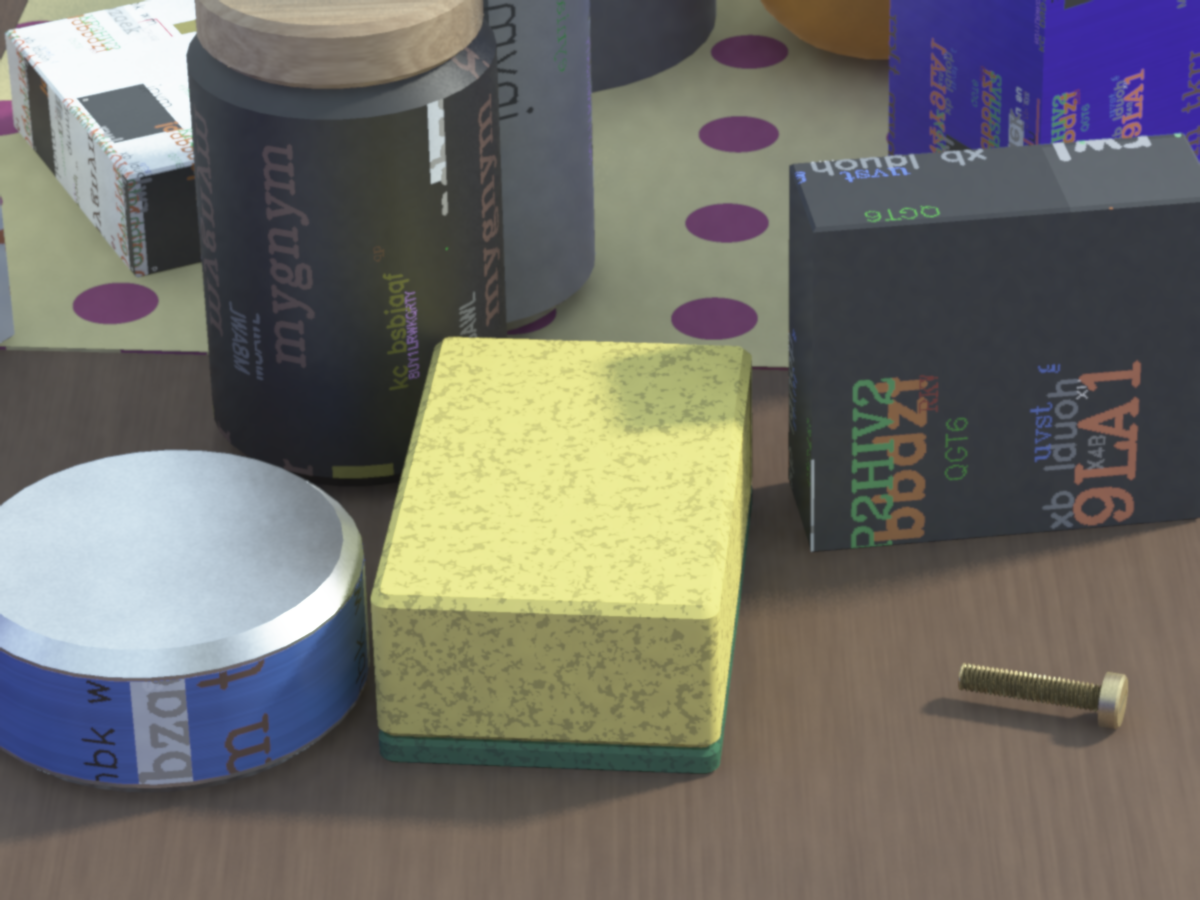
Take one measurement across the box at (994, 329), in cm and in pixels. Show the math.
Physical size ≈ 8.6 cm
Edges: (980, 149), (1010, 534)
Apparent size = √((1010 - 980)² + (534 - 149)²) = 386 px
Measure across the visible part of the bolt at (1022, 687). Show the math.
Physical size ≈ 3.5 cm
Edges: (959, 678), (1126, 702)
Apparent size = √((1126 - 959)² + (702 - 678)²) = 169 px
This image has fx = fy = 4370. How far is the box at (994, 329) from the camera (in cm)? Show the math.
Depth = focal length × physical size / apparent size = 4370 × 8.6 / 386 = 97.4 cm
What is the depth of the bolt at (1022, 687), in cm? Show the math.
Depth = focal length × physical size / apparent size = 4370 × 3.5 / 169 = 90.5 cm
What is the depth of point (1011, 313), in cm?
93.8
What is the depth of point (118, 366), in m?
1.041
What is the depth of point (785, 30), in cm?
118.8
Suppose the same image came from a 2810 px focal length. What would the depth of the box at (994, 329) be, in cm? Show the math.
Depth = focal length × physical size / apparent size = 2810 × 8.6 / 386 = 62.6 cm
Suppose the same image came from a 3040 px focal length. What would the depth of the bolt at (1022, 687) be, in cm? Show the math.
Depth = focal length × physical size / apparent size = 3040 × 3.5 / 169 = 63.0 cm
